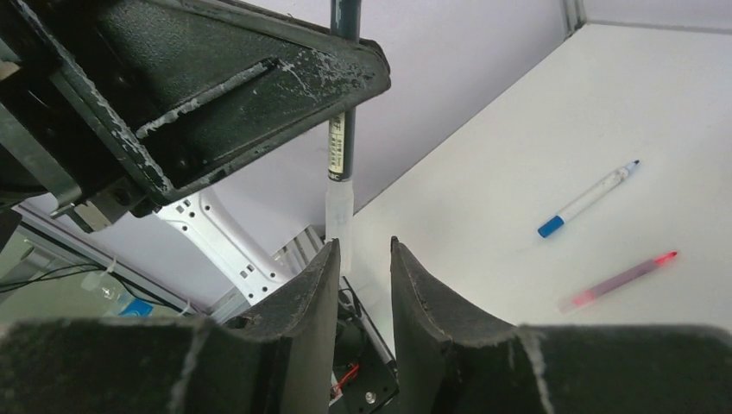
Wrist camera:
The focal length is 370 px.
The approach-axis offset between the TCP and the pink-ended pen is 11.2cm.
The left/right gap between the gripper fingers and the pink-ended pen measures 27.1cm to the right.
